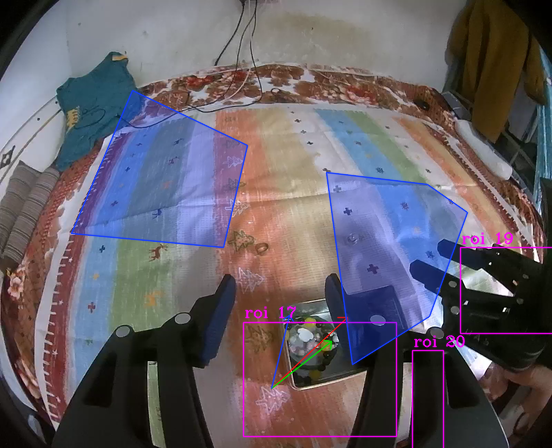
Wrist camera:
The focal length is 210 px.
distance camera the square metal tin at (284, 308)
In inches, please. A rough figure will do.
It's roughly 8in from the lens.
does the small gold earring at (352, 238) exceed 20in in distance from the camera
no
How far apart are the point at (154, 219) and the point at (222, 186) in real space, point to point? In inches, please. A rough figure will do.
Straight line: 6in.
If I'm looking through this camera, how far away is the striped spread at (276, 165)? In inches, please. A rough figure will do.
It's about 17in away.
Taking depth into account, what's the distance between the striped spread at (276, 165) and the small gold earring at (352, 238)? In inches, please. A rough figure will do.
About 9in.
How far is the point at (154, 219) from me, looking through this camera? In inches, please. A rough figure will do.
The camera is 13in from the point at (154, 219).
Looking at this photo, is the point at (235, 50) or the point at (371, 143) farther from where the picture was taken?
The more distant is the point at (235, 50).
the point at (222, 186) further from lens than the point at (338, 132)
no
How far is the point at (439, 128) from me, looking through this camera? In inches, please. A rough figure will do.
Maybe 28in.
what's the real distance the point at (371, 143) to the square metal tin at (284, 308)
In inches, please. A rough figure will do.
Estimated: 20in.
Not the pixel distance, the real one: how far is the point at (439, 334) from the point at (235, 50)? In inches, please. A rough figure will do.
Just about 42in.
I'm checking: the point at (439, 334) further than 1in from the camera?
yes
